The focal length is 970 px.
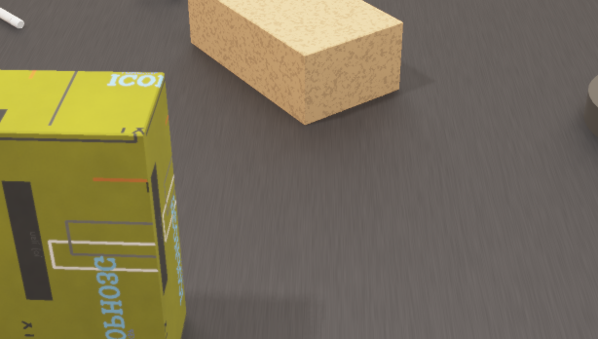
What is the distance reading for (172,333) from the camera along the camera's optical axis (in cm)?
56.0

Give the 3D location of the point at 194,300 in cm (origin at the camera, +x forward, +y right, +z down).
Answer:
(62.1, -6.7, 8.3)

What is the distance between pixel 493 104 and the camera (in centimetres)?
82.1

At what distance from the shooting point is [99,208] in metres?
0.487

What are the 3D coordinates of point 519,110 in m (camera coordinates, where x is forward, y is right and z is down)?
(0.813, 0.183, -0.049)

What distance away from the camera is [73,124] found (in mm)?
469

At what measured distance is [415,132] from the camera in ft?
2.576

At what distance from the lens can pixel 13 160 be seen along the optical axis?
0.473 m

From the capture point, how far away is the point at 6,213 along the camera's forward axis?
49.2 cm

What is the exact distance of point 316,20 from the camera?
2.654ft

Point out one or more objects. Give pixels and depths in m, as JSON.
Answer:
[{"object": "box", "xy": [73, 224], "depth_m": 0.494}]
